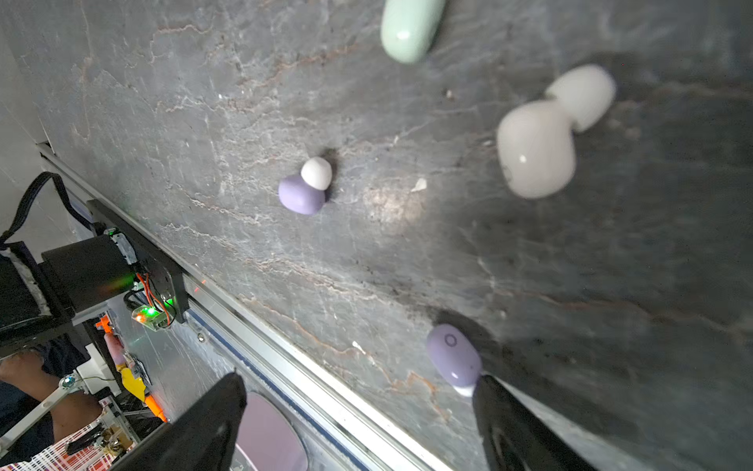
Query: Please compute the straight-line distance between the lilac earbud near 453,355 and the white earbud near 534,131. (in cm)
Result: About 7.3 cm apart.
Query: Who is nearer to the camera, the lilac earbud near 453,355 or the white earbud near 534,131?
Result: Should be the white earbud.
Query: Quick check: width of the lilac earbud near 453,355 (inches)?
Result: I'd estimate 0.6 in.
